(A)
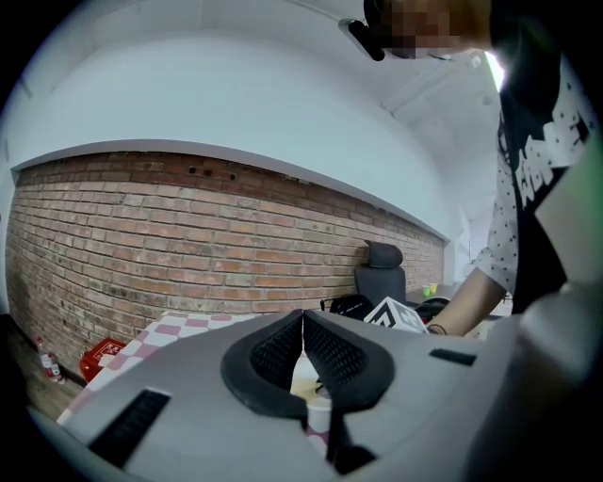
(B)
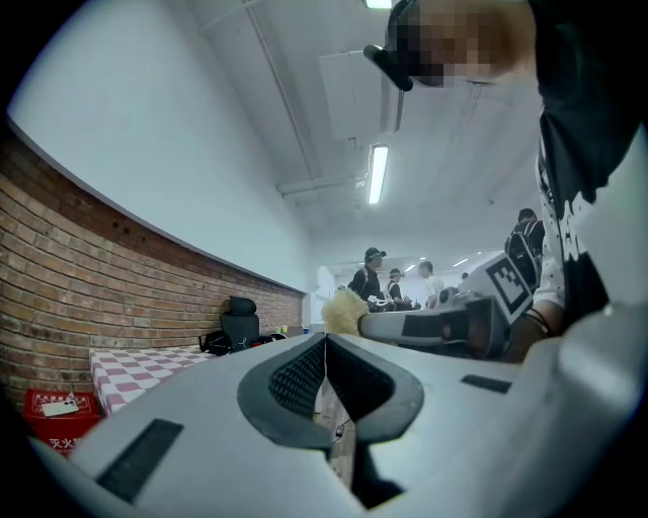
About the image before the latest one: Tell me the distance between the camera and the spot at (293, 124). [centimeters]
62.2 centimeters

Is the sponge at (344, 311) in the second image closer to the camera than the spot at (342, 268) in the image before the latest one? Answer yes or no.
Yes

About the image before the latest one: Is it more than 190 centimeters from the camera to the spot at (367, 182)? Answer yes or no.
No

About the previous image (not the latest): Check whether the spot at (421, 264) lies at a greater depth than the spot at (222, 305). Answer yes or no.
Yes

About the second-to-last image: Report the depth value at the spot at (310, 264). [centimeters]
73.9 centimeters

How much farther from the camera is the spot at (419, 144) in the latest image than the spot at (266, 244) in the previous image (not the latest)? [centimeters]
121.8 centimeters

